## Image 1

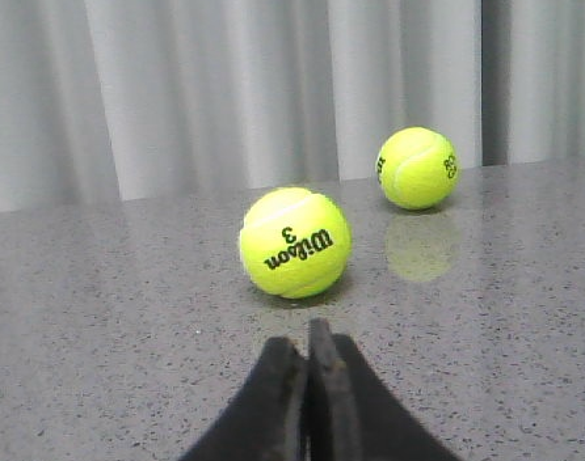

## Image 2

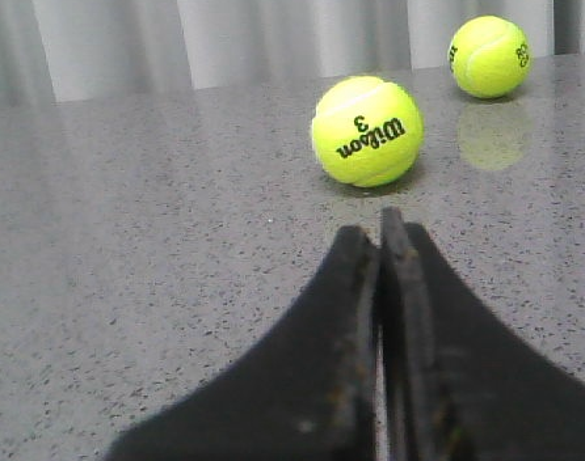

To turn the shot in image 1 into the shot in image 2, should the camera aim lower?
yes

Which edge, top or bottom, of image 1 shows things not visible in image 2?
top

